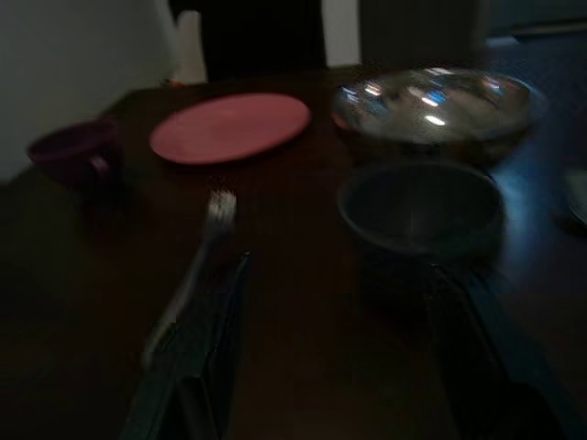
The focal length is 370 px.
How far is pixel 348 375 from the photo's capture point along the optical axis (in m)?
0.200

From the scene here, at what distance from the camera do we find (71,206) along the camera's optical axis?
1.348 feet

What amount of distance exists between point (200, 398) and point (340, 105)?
331 mm

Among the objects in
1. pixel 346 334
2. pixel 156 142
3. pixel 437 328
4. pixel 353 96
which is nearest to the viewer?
pixel 437 328

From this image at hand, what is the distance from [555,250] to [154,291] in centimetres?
28.2

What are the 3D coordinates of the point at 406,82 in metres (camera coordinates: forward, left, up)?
(0.375, -0.114, 0.135)

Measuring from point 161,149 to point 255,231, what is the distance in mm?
224

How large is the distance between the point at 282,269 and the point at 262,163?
0.589 ft

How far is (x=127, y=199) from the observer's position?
1.324 feet

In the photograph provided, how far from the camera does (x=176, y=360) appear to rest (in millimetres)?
69

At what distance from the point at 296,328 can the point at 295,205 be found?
0.136m

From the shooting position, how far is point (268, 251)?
29.4 cm

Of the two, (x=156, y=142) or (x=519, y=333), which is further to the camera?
(x=156, y=142)

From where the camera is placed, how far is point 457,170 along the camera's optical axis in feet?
0.774

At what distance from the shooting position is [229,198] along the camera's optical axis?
36.2 centimetres

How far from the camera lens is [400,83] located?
376mm

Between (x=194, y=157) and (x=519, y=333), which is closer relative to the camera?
(x=519, y=333)

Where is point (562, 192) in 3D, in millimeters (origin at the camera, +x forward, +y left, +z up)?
(289, -210, 18)

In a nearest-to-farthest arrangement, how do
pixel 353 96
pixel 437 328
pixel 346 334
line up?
pixel 437 328 < pixel 346 334 < pixel 353 96

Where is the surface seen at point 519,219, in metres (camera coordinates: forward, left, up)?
(0.276, -0.168, -0.003)

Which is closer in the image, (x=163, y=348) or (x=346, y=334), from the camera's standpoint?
(x=163, y=348)

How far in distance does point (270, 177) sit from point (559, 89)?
0.362 metres

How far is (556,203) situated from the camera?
281 millimetres
